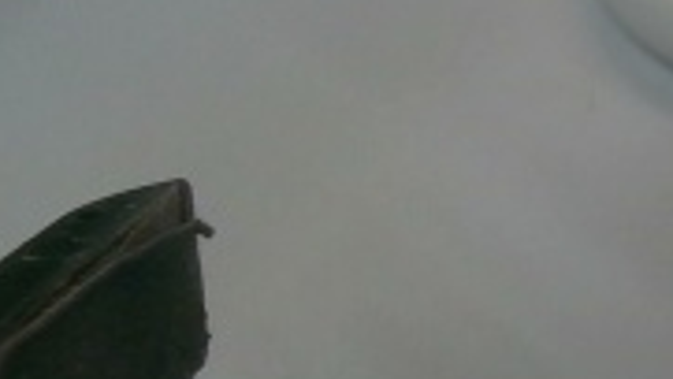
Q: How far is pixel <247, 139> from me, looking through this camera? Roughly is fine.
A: 9 in from the camera.
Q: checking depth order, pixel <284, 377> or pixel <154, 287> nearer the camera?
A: Pixel <154, 287> is closest.
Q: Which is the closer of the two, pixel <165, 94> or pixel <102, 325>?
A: I'd say pixel <102, 325>.
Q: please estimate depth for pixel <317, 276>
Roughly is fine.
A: It's 8 in away.
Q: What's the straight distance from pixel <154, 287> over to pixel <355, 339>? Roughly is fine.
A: Best guess: 4 in.
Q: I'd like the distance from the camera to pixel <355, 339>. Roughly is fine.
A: 7 in, roughly.
